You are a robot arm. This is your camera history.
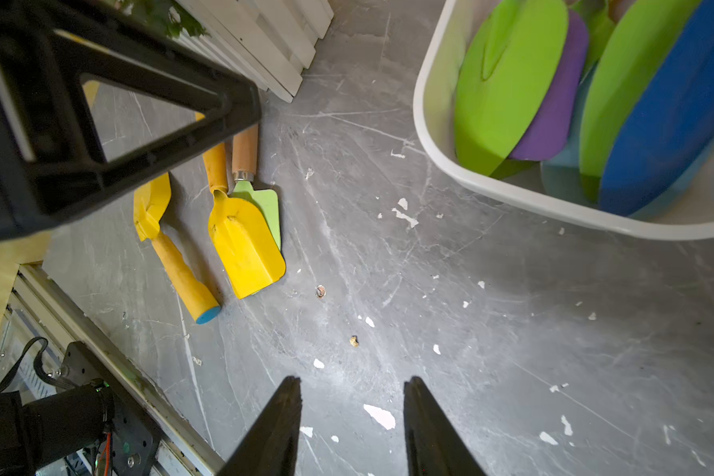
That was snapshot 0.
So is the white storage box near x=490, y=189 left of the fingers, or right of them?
Right, I think.
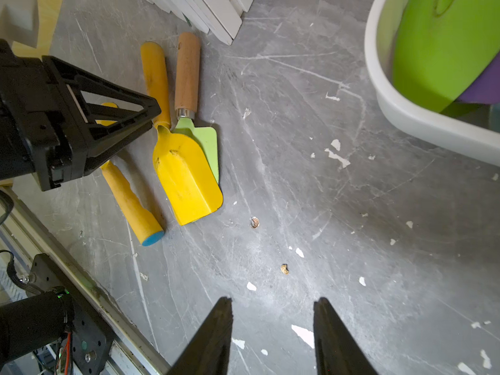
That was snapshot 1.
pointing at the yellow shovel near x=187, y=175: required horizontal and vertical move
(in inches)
You'd go 3.3 in to the left and 0.1 in up.
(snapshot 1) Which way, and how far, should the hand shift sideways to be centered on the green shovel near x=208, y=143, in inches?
Roughly 2.5 in to the left.
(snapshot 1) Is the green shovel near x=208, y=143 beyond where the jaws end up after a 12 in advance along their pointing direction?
no
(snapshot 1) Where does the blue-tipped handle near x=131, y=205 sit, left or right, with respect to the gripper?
Should be left.
